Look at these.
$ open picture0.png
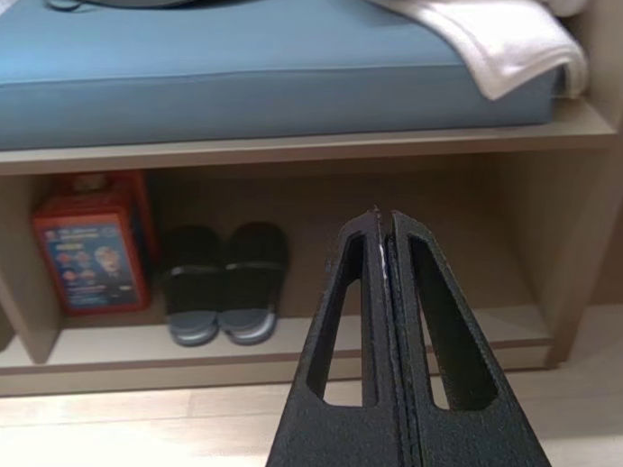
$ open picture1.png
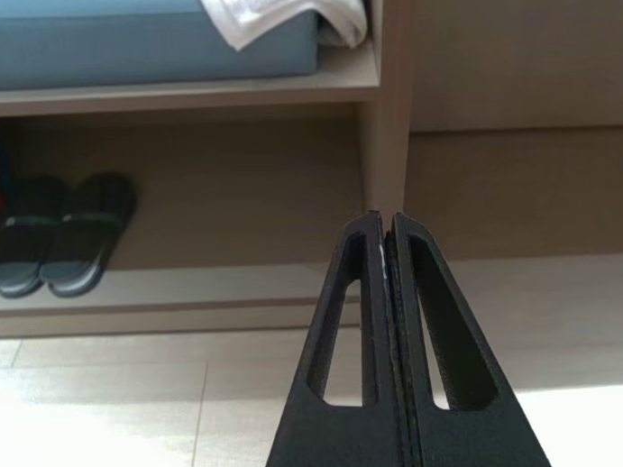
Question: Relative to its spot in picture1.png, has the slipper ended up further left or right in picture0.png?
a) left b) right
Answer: b

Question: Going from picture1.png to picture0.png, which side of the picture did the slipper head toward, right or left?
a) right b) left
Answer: a

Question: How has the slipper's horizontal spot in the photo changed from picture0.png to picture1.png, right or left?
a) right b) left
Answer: b

